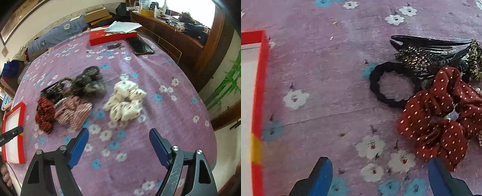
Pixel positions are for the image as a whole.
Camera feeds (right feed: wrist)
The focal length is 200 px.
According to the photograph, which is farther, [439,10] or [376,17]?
[439,10]

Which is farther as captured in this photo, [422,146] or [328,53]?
[328,53]

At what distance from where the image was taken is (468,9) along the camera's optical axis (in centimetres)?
30.0

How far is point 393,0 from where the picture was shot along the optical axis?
11.25 inches

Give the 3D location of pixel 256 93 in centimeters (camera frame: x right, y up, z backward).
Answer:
(-10.4, 0.6, -18.0)

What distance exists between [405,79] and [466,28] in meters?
0.155

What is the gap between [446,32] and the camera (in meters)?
0.267

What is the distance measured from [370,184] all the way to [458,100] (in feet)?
0.376

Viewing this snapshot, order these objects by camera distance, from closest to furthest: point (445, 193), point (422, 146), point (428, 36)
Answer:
point (445, 193) → point (422, 146) → point (428, 36)

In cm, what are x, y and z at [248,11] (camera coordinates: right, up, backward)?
(-18.2, 13.6, -26.2)

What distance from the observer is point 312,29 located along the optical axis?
24.9 centimetres

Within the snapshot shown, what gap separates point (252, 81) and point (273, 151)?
0.084m

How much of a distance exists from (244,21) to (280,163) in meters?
0.217

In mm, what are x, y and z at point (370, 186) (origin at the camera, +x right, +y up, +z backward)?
(7, -83, -175)

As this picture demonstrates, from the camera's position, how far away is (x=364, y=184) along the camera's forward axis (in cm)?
17.5

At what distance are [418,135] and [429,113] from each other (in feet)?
0.081

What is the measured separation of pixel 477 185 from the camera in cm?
17.8

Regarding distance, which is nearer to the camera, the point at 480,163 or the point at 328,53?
the point at 480,163

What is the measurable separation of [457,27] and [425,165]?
0.218 meters

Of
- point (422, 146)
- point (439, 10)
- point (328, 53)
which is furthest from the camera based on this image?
point (439, 10)

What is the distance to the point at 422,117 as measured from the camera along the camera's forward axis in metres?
0.177

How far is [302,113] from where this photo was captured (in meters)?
0.201

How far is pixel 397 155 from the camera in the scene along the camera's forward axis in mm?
189
